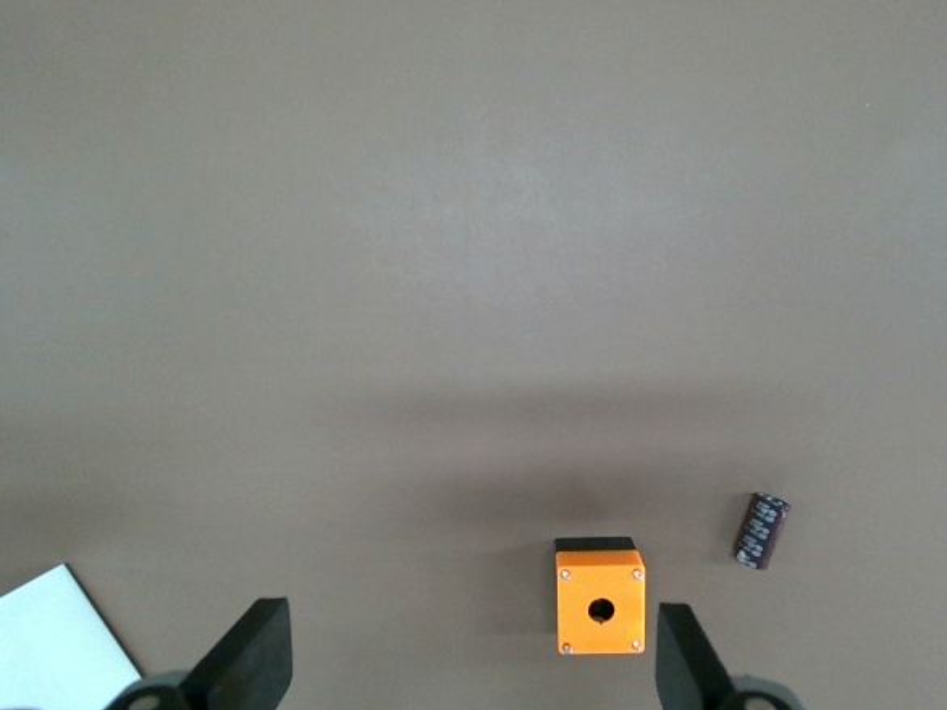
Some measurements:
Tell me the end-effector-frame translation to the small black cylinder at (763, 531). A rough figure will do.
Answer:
right: 22 centimeters, down: 10 centimeters, forward: 36 centimeters
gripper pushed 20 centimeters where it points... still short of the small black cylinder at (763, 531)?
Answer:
yes
